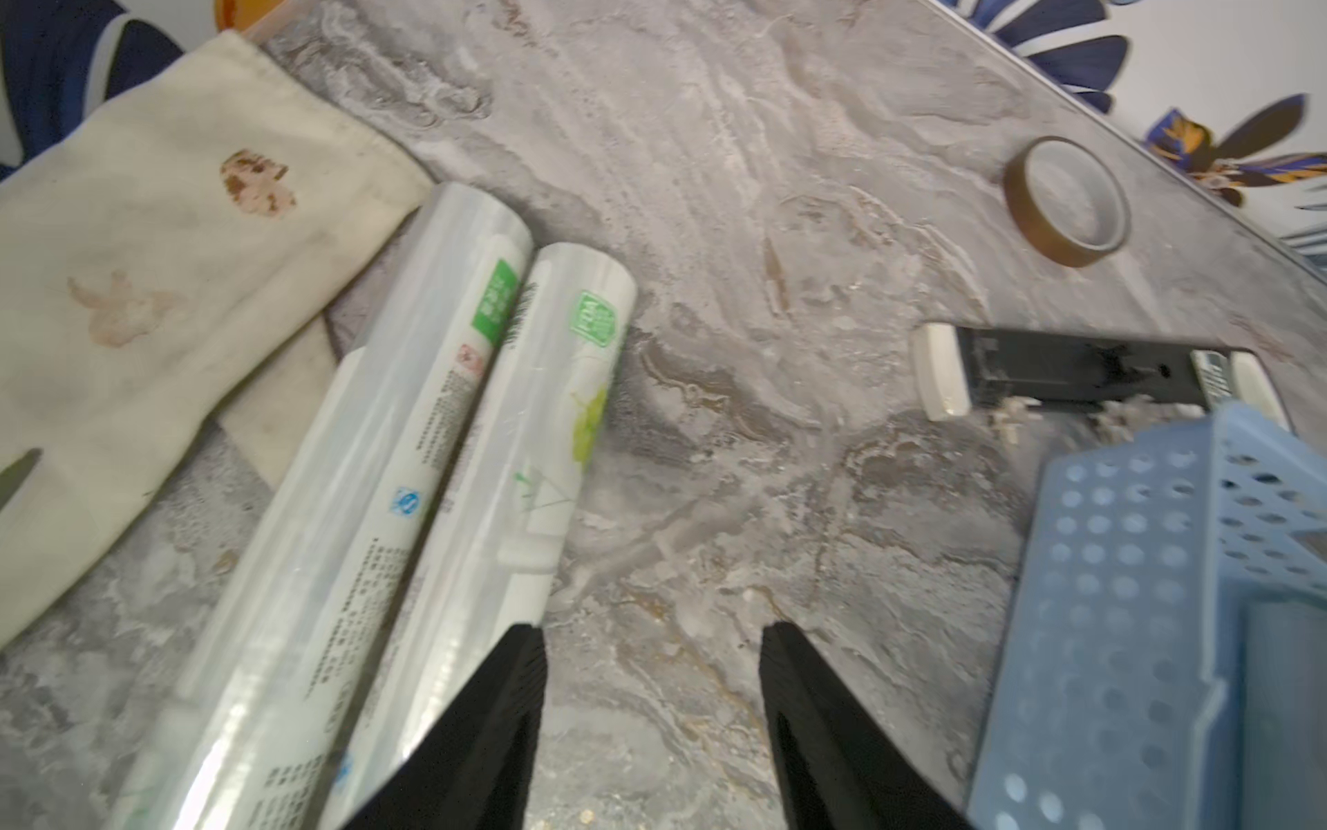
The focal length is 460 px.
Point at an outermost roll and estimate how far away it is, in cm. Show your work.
Pixel: (486, 568)
Edges: (430, 529), (554, 576)
Apparent span = √((554 − 430)² + (576 − 529)²) = 133 px
Real span ≈ 4.8 cm
Distance = focal length × real span / apparent span = 460 × 4.8 / 133 = 16.6 cm
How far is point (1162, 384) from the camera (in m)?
0.300
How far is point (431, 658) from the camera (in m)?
0.156
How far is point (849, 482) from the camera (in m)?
0.246
